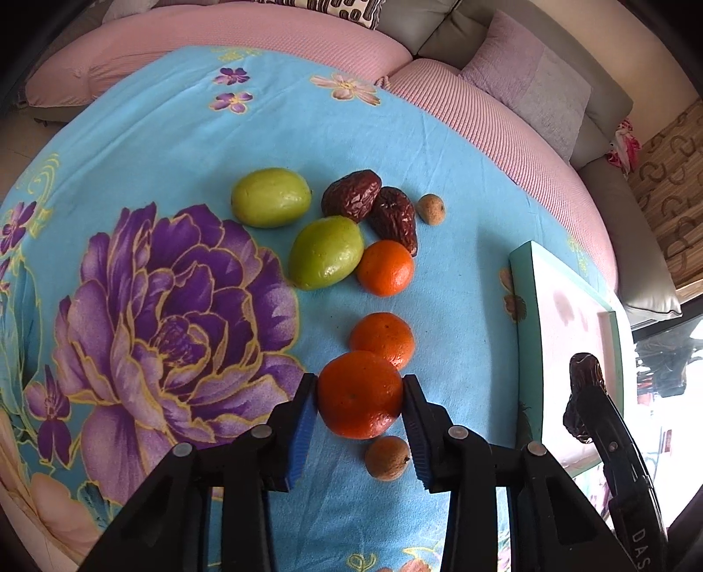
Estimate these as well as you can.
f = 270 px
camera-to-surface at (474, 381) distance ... 7.0 inches
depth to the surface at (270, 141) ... 7.0 inches
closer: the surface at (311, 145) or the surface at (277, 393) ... the surface at (277, 393)
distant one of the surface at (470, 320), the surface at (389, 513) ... the surface at (470, 320)
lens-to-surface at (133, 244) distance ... 4.7 inches
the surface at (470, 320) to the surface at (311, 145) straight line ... 7.6 inches
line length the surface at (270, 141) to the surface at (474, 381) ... 9.6 inches
